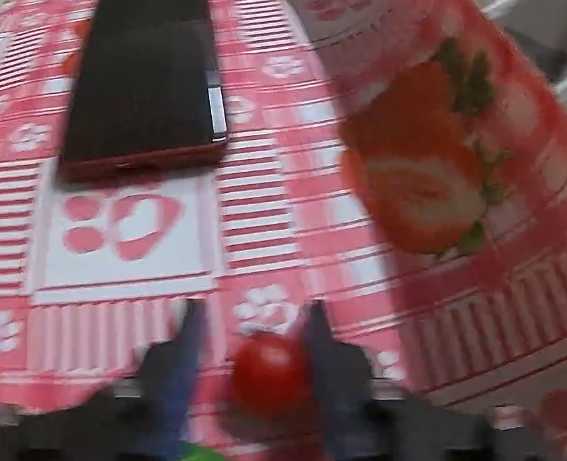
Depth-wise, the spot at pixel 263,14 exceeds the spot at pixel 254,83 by 0.03 metres.
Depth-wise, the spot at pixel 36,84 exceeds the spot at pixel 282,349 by 0.07 metres.
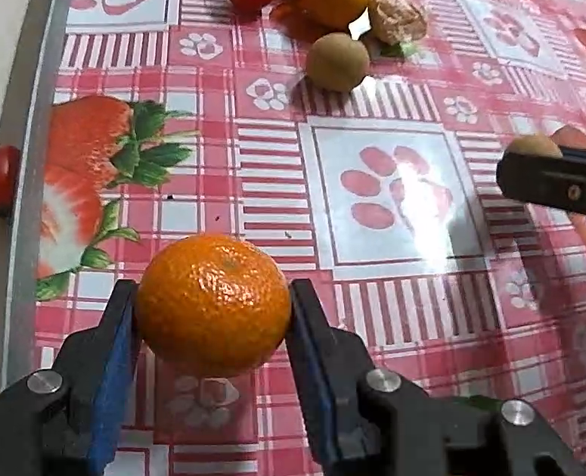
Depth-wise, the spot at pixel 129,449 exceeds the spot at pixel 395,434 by 0.05 metres.
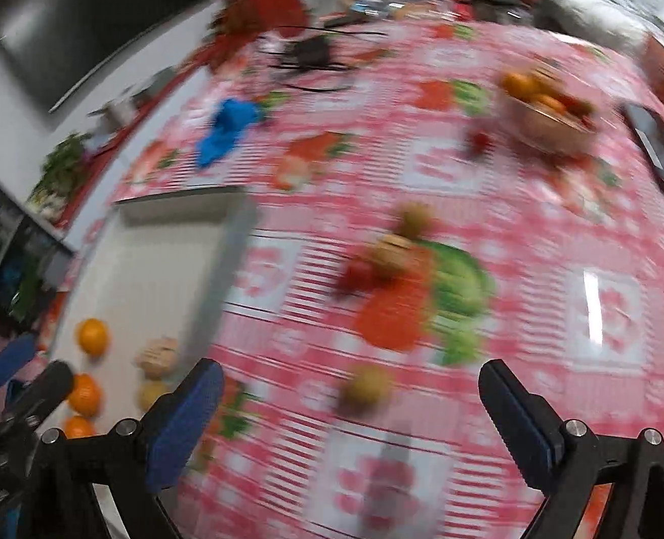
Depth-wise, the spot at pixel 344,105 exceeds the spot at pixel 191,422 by 0.24 metres.
